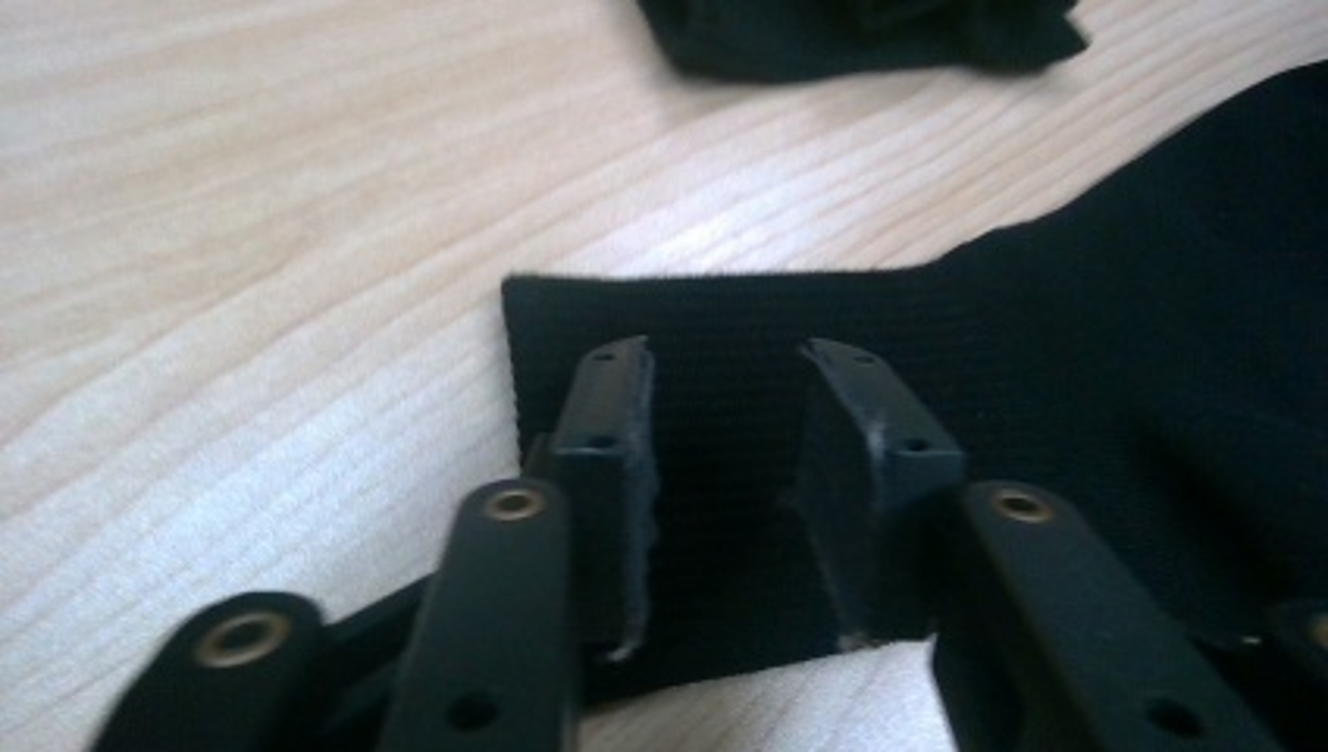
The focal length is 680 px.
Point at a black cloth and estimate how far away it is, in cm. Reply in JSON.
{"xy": [753, 39], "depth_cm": 16.7}
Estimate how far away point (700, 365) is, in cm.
11.6
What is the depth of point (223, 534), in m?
0.11
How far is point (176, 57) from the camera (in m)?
0.15
